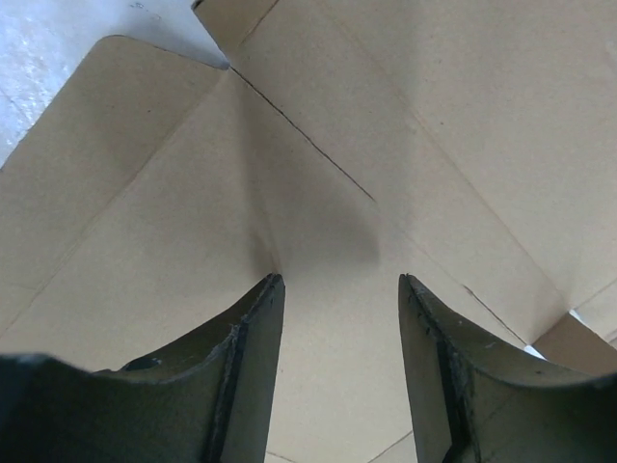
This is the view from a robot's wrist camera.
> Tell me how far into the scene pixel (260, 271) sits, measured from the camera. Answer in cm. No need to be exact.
It's roughly 16 cm from the lens.
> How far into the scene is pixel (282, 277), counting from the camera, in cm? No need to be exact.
That's 16 cm.
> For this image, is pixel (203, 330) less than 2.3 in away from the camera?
Nope
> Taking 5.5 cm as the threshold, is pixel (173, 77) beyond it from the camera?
Yep
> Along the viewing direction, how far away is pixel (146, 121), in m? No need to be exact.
Looks like 0.12 m.
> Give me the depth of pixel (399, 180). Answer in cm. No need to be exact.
15 cm or so.
